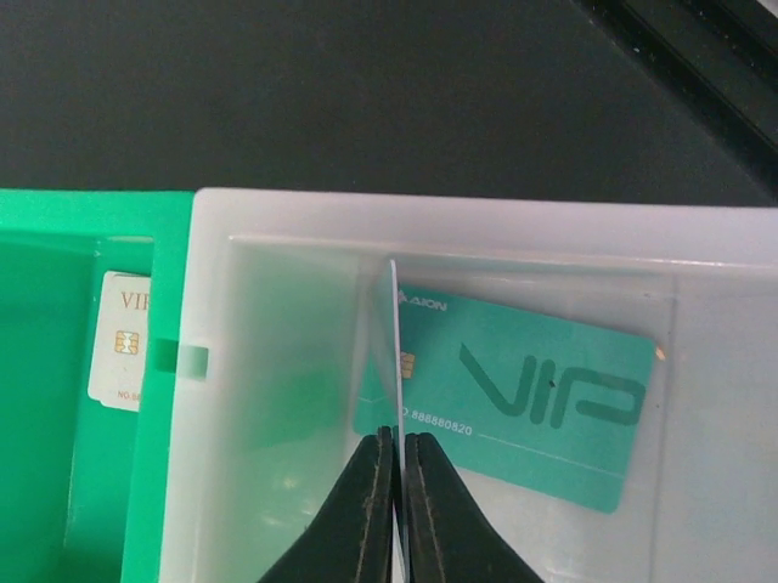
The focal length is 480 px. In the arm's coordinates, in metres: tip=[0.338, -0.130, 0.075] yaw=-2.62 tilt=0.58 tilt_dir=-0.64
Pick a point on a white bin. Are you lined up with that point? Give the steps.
White bin: pixel (282, 266)
Spot straight below the gripper: (397, 458)
Error right in the picture ≈ -0.025 m
Error up in the picture ≈ 0.040 m
Picture right, in the arm's axes = (cos(yaw), sin(yaw)) = (cos(-2.62), sin(-2.62)) = (-0.867, -0.498)
Picture up, in the arm's axes = (-sin(yaw), cos(yaw)) = (0.498, -0.867)
Move = error right * picture right + error up * picture up = -0.025 * (-0.867, -0.498) + 0.040 * (0.498, -0.867) = (0.042, -0.022) m
Target = tip + move = (0.338, -0.130) + (0.042, -0.022) = (0.380, -0.152) m
Length of the move = sqrt(0.042^2 + (-0.022)^2) = 0.047 m
Lined up (within 0.02 m)? 0.047 >= 0.02, so no
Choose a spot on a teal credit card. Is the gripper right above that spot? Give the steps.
Teal credit card: pixel (530, 397)
Spot straight below the gripper: (397, 458)
Error right in the picture ≈ 0.027 m
Error up in the picture ≈ 0.005 m
Picture right, in the arm's axes = (cos(yaw), sin(yaw)) = (cos(-2.62), sin(-2.62)) = (-0.867, -0.498)
Picture up, in the arm's axes = (-sin(yaw), cos(yaw)) = (0.498, -0.867)
Move = error right * picture right + error up * picture up = 0.027 * (-0.867, -0.498) + 0.005 * (0.498, -0.867) = (-0.021, -0.018) m
Target = tip + move = (0.338, -0.130) + (-0.021, -0.018) = (0.317, -0.148) m
Length of the move = sqrt((-0.021)^2 + (-0.018)^2) = 0.028 m
Lined up (within 0.02 m)? 0.028 >= 0.02, so no
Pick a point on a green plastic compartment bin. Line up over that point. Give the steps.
Green plastic compartment bin: pixel (82, 462)
Spot straight below the gripper: (397, 458)
Error right in the picture ≈ -0.152 m
Error up in the picture ≈ -0.029 m
Picture right, in the arm's axes = (cos(yaw), sin(yaw)) = (cos(-2.62), sin(-2.62)) = (-0.867, -0.498)
Picture up, in the arm's axes = (-sin(yaw), cos(yaw)) = (0.498, -0.867)
Move = error right * picture right + error up * picture up = -0.152 * (-0.867, -0.498) + (-0.029) * (0.498, -0.867) = (0.117, 0.101) m
Target = tip + move = (0.338, -0.130) + (0.117, 0.101) = (0.455, -0.029) m
Length of the move = sqrt(0.117^2 + 0.101^2) = 0.155 m
Lined up before the move (within 0.02 m)? 0.155 >= 0.02, so no
